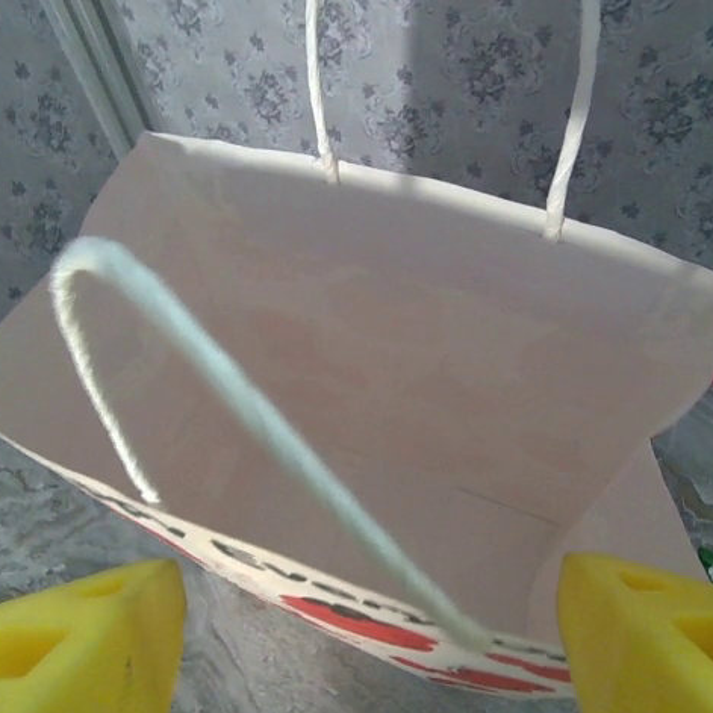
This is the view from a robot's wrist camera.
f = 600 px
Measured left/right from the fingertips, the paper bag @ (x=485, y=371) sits 0.054 meters to the right.
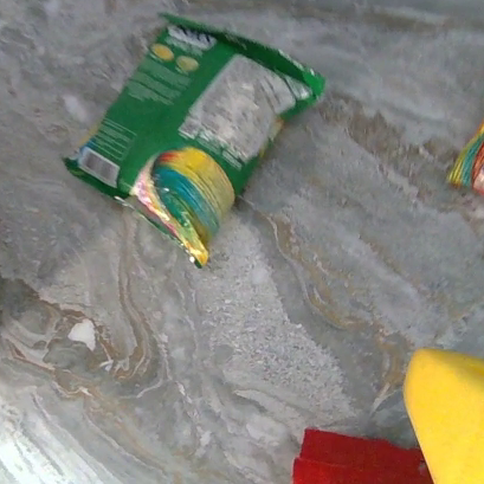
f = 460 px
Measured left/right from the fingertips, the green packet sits 0.007 meters to the right.
